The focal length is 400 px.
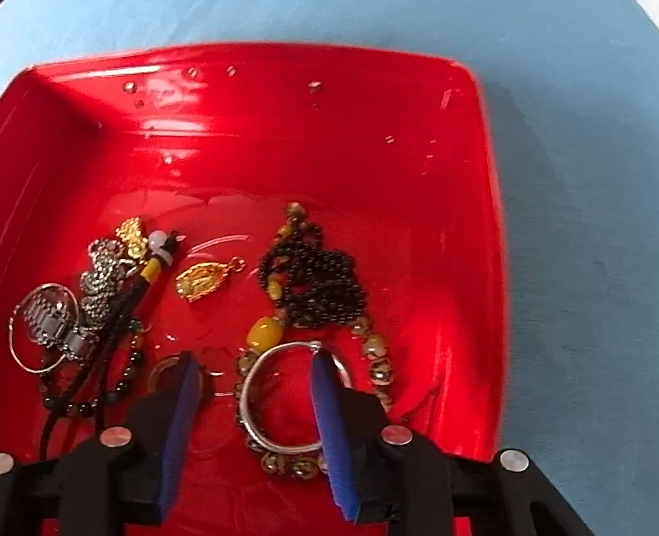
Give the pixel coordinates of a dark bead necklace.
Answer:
(312, 277)

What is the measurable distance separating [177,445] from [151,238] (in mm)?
128

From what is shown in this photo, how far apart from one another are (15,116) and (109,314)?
132mm

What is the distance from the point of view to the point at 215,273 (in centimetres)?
17.9

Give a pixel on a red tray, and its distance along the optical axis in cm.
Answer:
(488, 270), 12.4 cm

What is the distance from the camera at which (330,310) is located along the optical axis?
0.528 feet

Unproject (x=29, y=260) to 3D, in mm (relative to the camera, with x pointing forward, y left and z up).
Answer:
(183, 170, 3)

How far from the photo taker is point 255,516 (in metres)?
0.142

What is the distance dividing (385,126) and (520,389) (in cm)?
14.3

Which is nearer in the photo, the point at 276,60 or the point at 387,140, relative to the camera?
the point at 276,60

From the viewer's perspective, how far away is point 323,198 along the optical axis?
200mm

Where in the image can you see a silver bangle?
[245, 411]

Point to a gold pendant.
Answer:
(203, 281)

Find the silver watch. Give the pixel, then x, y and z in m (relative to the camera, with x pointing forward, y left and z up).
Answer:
(53,319), at (0.154, 0.128, -0.025)

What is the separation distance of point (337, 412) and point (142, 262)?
0.443ft

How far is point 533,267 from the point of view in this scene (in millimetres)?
188

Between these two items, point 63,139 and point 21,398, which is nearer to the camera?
point 21,398

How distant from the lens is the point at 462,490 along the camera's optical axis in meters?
0.071

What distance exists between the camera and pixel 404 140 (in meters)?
0.200

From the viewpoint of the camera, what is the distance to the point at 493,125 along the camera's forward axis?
0.224 metres

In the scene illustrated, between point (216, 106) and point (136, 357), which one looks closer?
point (136, 357)

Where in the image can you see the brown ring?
(159, 368)

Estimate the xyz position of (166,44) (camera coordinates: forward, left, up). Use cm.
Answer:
(25.4, 11.8, 17.3)
